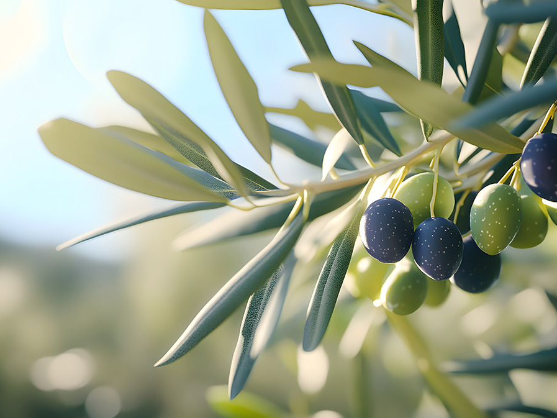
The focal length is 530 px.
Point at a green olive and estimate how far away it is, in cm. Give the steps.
Position in the image: (495, 217)
Edge pixels: (489, 254), (502, 184)
Span in the image = sqrt((502 - 489)^2 + (254 - 184)^2) = 71 px
True span ≈ 2.3 cm
Depth = focal length * true span / span in the image = 530 * 2.3 / 71 = 17.2 cm
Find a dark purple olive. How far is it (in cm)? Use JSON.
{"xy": [551, 167], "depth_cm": 15.5}
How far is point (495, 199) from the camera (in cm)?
16.9
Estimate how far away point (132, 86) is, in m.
0.175
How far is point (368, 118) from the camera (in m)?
0.236
